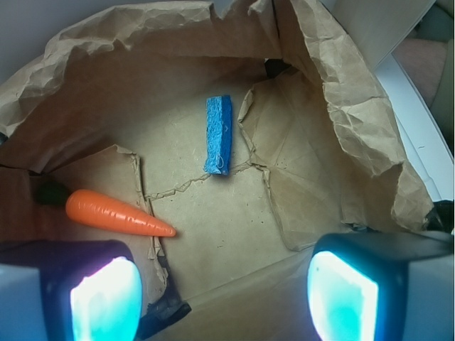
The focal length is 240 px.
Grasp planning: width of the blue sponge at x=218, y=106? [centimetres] 2.0 cm
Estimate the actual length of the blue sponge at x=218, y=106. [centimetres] 6.5 cm
